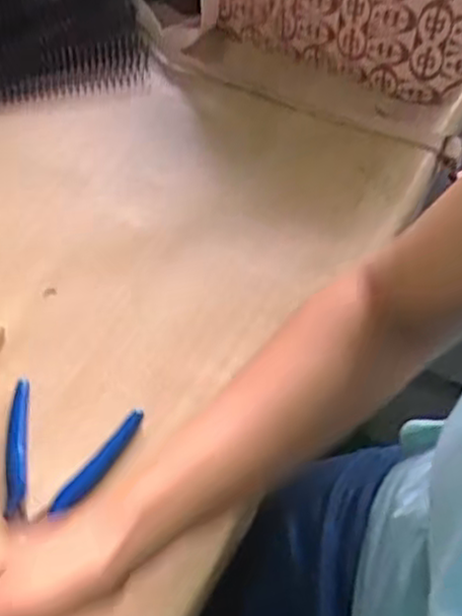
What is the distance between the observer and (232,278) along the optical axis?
578 millimetres

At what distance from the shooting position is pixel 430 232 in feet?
1.378

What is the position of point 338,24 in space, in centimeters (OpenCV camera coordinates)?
(8.5, -22.4, 68.3)

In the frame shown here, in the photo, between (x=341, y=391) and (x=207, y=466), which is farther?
(x=341, y=391)

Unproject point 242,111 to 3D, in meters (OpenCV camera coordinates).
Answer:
(0.008, -0.164, 0.704)

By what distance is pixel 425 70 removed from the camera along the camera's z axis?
676 mm

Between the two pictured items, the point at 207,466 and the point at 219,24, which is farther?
the point at 219,24

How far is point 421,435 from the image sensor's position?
23.73 inches

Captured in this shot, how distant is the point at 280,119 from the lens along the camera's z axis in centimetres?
69.7

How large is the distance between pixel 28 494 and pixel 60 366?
0.099 m

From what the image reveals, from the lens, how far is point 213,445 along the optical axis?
0.372 m

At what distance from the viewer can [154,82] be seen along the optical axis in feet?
2.374

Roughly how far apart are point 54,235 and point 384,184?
26.3 cm

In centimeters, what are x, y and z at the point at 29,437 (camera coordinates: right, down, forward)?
(-12.6, 8.0, 46.5)

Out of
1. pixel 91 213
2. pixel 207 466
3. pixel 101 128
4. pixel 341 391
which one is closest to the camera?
pixel 207 466

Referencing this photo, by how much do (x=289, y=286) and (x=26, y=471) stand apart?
23.3cm

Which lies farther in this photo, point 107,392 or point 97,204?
point 97,204

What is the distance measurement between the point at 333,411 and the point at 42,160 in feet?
1.149

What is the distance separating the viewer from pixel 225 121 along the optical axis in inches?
27.42

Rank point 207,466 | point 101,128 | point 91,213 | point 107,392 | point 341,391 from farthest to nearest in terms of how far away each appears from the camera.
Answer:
1. point 101,128
2. point 91,213
3. point 107,392
4. point 341,391
5. point 207,466

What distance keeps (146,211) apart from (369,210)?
0.172 m

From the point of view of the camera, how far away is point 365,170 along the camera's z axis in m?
0.654

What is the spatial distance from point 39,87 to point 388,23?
293 millimetres
